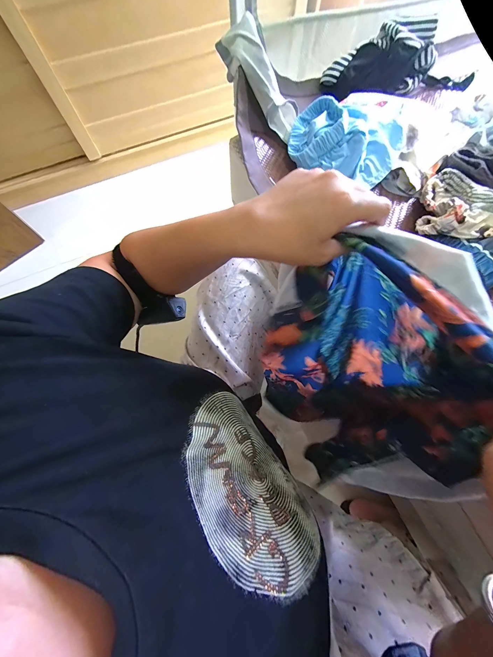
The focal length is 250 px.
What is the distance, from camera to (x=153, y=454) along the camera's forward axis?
17.7cm

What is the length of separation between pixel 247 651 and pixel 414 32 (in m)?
1.147

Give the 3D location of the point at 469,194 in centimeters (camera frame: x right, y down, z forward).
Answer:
(41.2, -24.8, 45.0)

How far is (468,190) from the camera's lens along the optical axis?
1.475ft

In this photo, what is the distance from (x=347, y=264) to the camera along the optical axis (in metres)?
0.259

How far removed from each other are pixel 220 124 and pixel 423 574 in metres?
1.575

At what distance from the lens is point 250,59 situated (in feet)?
1.532

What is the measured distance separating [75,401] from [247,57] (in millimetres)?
643

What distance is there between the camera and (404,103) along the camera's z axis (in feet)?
1.801

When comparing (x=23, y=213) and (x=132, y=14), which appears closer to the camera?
(x=132, y=14)

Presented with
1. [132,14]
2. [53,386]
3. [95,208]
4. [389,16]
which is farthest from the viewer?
[95,208]

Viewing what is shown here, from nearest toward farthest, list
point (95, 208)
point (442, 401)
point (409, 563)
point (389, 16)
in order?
point (442, 401)
point (409, 563)
point (389, 16)
point (95, 208)

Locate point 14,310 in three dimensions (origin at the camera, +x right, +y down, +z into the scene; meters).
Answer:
(-0.172, -0.013, 0.185)

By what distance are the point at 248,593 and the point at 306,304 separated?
249 millimetres

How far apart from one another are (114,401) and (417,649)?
0.306m

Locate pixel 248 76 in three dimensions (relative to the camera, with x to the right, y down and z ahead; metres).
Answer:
(0.005, -0.499, 0.485)

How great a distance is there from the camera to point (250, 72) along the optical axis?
0.480 metres

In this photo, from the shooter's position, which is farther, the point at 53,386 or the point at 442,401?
the point at 442,401

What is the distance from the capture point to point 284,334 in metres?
0.331

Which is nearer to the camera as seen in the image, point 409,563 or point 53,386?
point 53,386

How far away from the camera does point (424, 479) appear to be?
254mm

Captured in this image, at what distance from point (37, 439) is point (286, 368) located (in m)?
0.316

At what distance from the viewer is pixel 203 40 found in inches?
34.45
